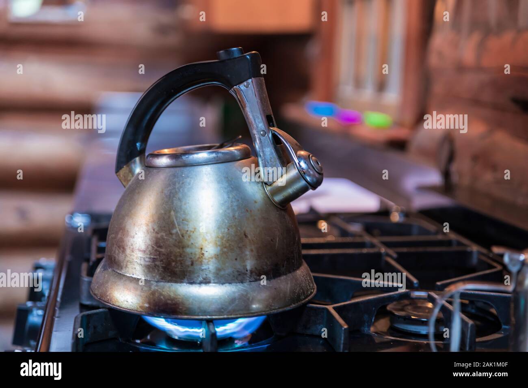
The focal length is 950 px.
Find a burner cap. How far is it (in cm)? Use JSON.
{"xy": [413, 315], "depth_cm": 93.4}
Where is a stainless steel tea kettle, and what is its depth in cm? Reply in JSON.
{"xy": [207, 210], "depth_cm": 86.2}
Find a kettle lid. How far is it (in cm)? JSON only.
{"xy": [197, 156], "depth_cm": 88.0}
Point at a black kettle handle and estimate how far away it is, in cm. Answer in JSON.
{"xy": [174, 89], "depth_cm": 93.1}
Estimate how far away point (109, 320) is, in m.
0.885
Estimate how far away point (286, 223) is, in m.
0.900
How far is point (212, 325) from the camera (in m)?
0.849
